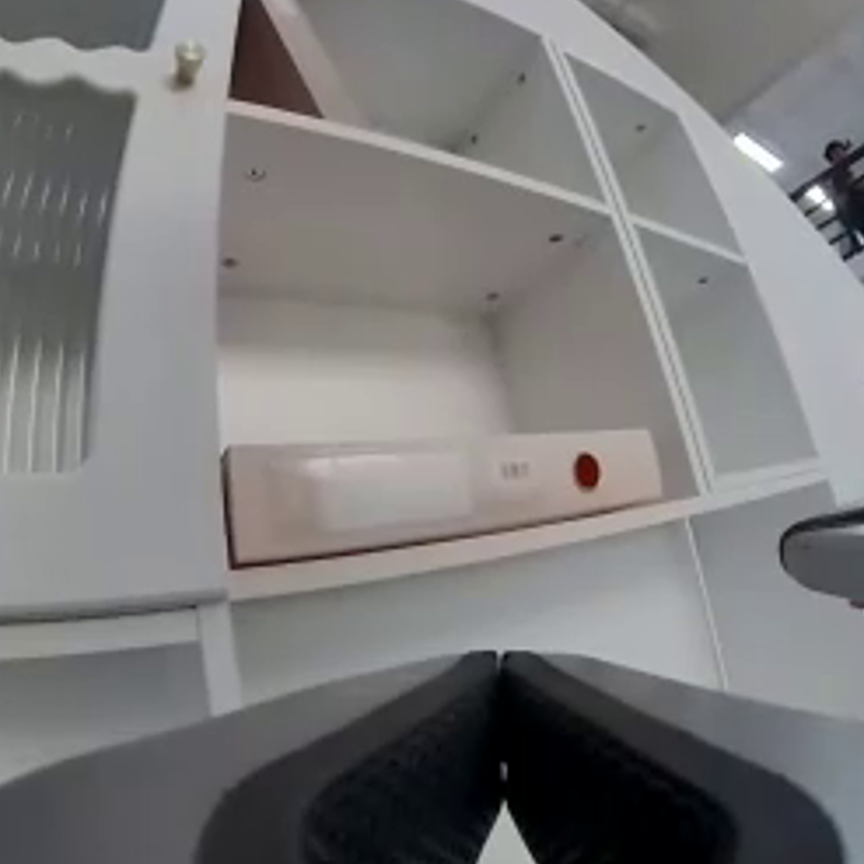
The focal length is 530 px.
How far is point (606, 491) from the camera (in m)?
0.371
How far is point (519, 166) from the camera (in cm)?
64.9
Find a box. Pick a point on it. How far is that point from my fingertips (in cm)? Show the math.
Where the fingertips would meet: at (547, 639), depth: about 11.0 cm
Box: at (425, 491), depth: about 28.5 cm
Ahead = object depth - fingertip depth = 28.5 - 11.0 = 17.5 cm
Right of the fingertips: about -5.6 cm
Down from the fingertips: about -0.1 cm
Distance = sqrt(ahead^2 + right^2 + down^2) = sqrt(17.5^2 + (-5.6)^2 + (-0.1)^2) = 18.4 cm
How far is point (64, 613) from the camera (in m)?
0.168
